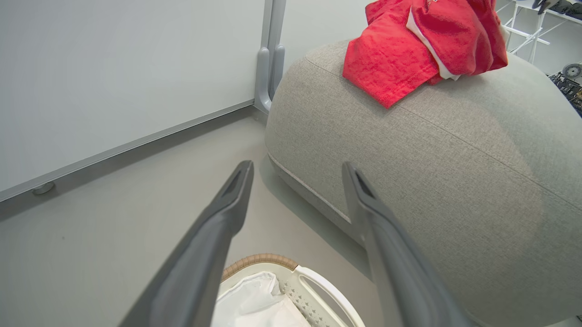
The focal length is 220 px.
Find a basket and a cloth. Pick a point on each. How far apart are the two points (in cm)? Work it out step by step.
Basket: at (293, 275), depth ≈ 29.1 cm
Cloth: at (391, 64), depth ≈ 29.6 cm
Difference in the image plane ≈ 31.3 cm
Depth difference = 29.6 − 29.1 = 0.5 cm
Straight-line distance = √(difference in the image plane² + depth difference²) = √(31.3² + 0.5²) = 31.3 cm
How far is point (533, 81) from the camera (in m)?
0.431
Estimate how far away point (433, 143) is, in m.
0.280
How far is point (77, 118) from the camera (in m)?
0.378
